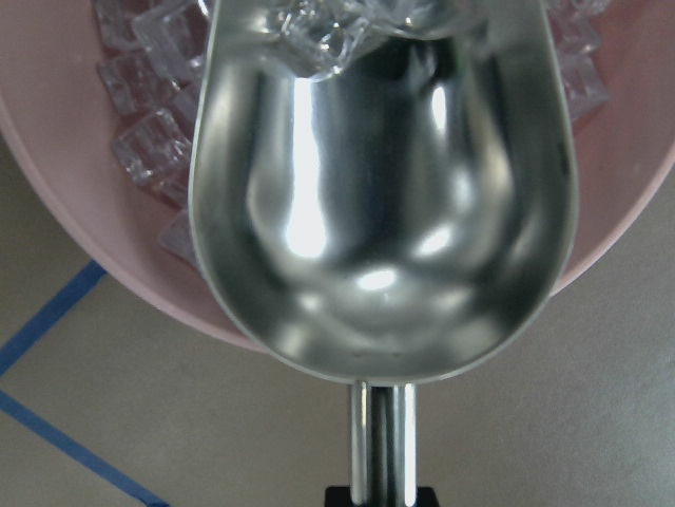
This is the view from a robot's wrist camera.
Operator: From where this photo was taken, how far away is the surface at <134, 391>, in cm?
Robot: The depth is 26.4 centimetres.
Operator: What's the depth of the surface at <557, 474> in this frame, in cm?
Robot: Depth: 31.9 centimetres.
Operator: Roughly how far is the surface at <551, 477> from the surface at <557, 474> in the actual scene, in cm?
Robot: It comes to 0.5 centimetres.
